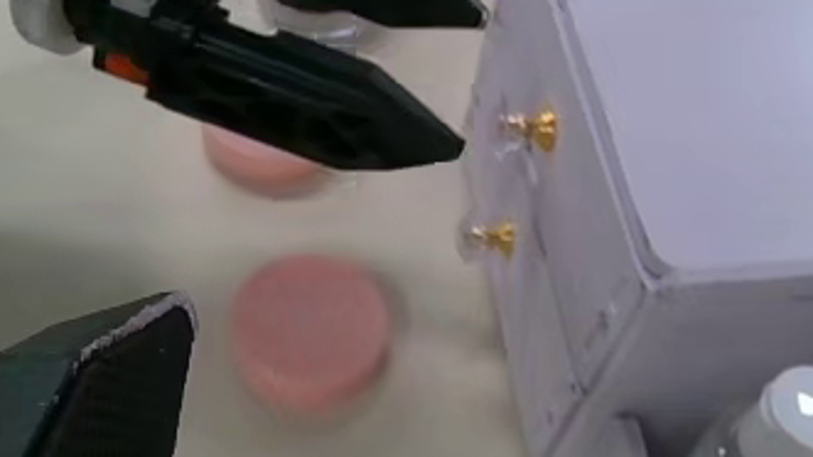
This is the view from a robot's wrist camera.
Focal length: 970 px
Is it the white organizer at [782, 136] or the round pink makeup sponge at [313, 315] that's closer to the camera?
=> The white organizer, it seems.
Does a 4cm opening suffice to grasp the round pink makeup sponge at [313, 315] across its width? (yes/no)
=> No.
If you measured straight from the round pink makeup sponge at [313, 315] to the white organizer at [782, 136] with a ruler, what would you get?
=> The distance is about 0.163m.
